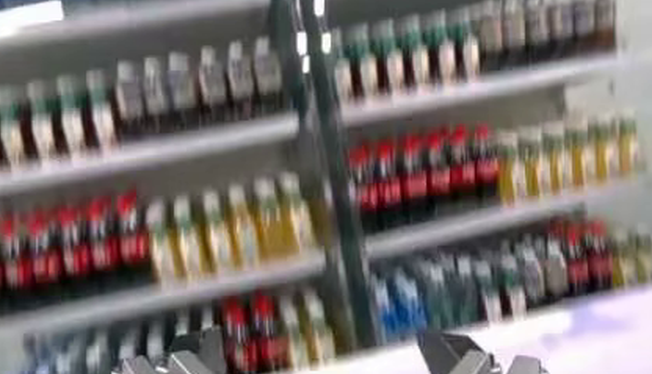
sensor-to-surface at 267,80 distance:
1.24 m
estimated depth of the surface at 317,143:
1.25 m
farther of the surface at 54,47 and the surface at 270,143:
The surface at 270,143
